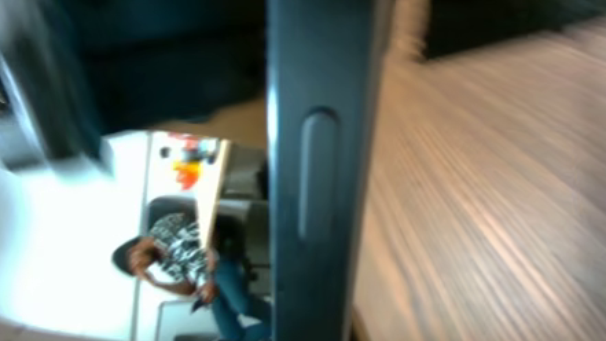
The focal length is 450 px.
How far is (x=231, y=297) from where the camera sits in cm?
226.4

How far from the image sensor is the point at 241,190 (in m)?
2.36

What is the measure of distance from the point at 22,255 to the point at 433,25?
2.94 m

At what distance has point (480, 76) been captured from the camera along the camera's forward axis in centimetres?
32.9

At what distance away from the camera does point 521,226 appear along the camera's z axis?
0.910 ft

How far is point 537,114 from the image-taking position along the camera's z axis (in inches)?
10.91

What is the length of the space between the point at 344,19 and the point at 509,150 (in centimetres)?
28.7

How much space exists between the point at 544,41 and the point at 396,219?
7.67 inches

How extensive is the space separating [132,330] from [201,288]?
33.17 inches

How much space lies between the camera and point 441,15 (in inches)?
5.01

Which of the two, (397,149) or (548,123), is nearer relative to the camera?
(548,123)

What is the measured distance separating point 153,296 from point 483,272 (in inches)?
110.59

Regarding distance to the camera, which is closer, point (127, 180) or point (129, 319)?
point (127, 180)

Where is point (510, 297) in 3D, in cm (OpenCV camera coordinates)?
(13.2, 8.1, 27.9)

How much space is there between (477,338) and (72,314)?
2982 millimetres

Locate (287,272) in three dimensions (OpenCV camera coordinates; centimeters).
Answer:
(-0.2, 1.2, 5.3)

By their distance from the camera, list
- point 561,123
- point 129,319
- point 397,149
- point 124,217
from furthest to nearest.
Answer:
point 129,319 → point 124,217 → point 397,149 → point 561,123

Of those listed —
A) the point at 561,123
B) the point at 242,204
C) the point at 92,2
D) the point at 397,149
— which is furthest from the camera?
the point at 242,204

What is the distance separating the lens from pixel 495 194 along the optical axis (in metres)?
0.30

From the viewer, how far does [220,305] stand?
2337 millimetres

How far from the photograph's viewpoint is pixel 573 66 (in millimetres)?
257

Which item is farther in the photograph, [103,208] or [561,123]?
[103,208]

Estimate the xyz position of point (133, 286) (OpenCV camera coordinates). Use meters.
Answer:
(-1.059, 0.730, 2.753)
